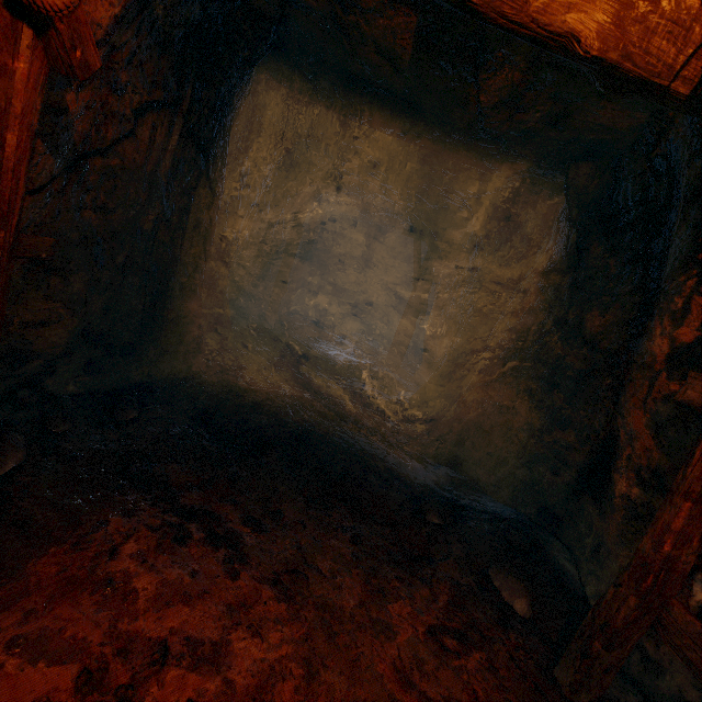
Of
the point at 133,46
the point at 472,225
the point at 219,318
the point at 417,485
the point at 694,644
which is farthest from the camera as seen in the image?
the point at 472,225

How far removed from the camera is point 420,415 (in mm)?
7148

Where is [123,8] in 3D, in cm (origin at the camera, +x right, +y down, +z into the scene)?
(-151, -227, 232)

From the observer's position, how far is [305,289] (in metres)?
15.8

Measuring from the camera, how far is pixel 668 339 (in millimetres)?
2973

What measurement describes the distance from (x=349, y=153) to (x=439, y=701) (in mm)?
7926

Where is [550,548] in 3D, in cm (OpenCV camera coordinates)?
(217, 216, 383)

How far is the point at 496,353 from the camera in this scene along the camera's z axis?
222 inches

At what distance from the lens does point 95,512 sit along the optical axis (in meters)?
2.49

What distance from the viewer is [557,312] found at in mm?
4660

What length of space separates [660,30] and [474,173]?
4561 mm

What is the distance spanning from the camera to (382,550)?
128 inches

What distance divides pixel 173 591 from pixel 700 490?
3147 millimetres

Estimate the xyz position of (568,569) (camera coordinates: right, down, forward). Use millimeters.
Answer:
(2251, 2262, 3629)

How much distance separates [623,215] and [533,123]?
1.47 meters

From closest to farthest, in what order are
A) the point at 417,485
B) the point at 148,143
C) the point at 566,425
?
the point at 148,143 < the point at 566,425 < the point at 417,485

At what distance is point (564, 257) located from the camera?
185 inches

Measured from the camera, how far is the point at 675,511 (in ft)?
6.86

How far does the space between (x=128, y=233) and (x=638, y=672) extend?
621 centimetres

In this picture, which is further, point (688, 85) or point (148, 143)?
point (148, 143)

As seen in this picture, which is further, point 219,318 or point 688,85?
point 219,318

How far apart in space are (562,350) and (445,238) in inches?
218

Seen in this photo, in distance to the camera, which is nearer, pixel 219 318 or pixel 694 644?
pixel 694 644
